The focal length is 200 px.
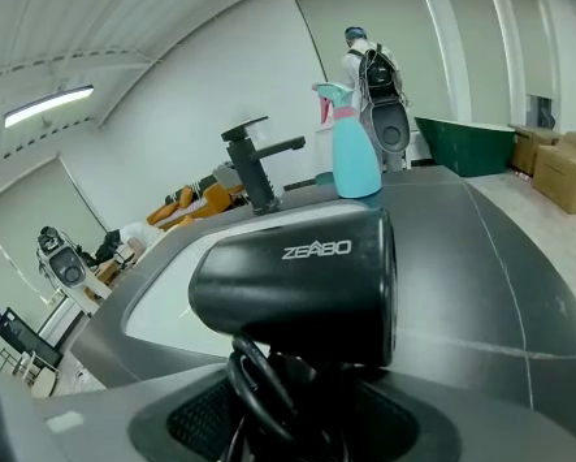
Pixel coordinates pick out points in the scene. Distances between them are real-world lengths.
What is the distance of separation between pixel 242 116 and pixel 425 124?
235.9 cm

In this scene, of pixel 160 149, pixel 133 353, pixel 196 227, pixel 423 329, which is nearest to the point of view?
pixel 423 329

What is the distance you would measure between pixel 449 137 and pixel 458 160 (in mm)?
294

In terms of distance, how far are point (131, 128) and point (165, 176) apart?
1173 mm

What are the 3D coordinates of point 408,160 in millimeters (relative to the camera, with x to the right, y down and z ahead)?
(1396, -867, 2092)

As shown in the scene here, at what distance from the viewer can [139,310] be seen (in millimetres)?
301

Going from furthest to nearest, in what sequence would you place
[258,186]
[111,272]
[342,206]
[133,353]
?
1. [111,272]
2. [258,186]
3. [342,206]
4. [133,353]

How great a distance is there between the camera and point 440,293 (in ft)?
0.461

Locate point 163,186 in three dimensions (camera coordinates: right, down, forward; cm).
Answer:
(-251.2, -97.4, 365.6)

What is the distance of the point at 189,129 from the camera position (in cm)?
295.9

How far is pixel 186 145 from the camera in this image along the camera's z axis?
3.121 m

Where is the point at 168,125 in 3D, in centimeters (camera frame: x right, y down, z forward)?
(-200.1, -186.5, 296.5)

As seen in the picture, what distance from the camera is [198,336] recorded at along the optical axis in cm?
19.9

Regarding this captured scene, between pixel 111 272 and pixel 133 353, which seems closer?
pixel 133 353

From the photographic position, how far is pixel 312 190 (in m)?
0.451

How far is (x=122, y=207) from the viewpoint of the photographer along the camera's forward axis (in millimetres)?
3481

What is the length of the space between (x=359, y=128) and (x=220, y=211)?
2905mm

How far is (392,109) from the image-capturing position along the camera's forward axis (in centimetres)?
150.6

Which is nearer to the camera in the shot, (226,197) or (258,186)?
(258,186)

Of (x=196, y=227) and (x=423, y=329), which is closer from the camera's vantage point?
(x=423, y=329)

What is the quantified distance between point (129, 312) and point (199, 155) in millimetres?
3443

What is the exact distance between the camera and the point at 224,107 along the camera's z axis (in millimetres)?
2701

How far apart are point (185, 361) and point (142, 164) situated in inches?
179.89
